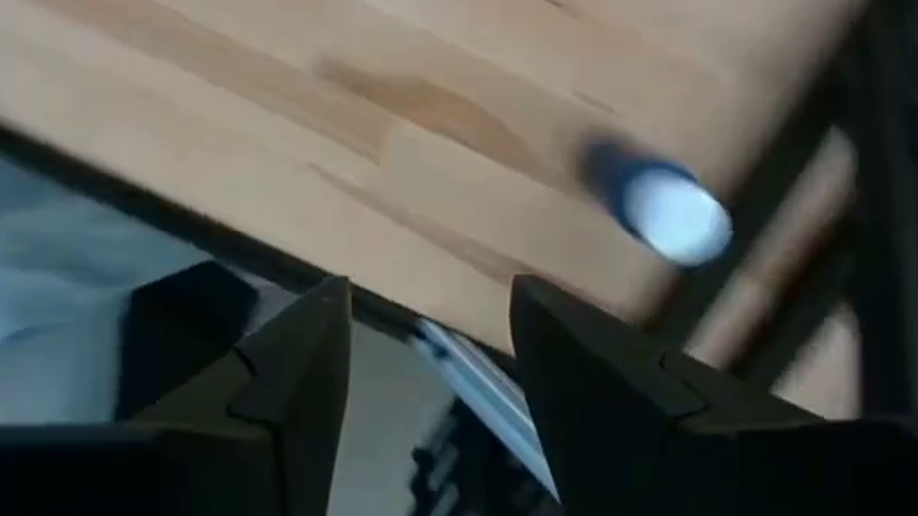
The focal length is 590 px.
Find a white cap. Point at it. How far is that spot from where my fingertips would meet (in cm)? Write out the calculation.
Where the fingertips would meet: pixel (445, 304), depth ≈ 10.9 cm
White cap: pixel (677, 217), depth ≈ 21.3 cm
Forward = object depth − fingertip depth = 21.3 − 10.9 = 10.4 cm
Right of the fingertips ≈ 9.5 cm
Down from the fingertips ≈ -1.3 cm
Total distance = √(forward² + right² + down²) = √(10.4² + 9.5² + (-1.3)²) = 14.1 cm
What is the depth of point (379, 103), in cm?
30.8
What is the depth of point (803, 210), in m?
0.299
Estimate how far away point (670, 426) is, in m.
0.061
